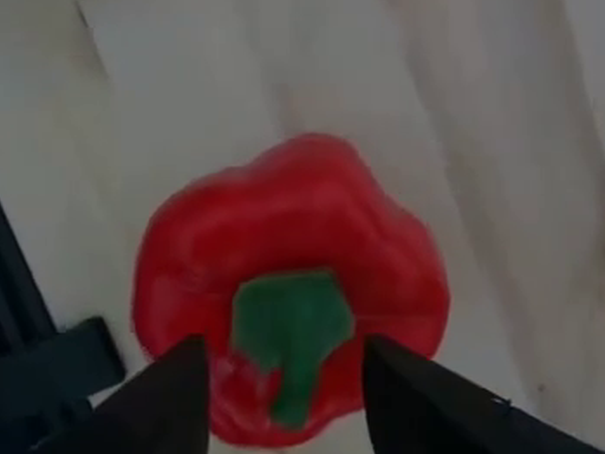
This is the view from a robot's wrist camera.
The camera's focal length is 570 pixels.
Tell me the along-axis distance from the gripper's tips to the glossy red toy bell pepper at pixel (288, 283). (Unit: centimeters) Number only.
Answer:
1.0
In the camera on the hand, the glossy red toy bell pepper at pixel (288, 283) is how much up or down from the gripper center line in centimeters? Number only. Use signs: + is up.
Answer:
+1.1
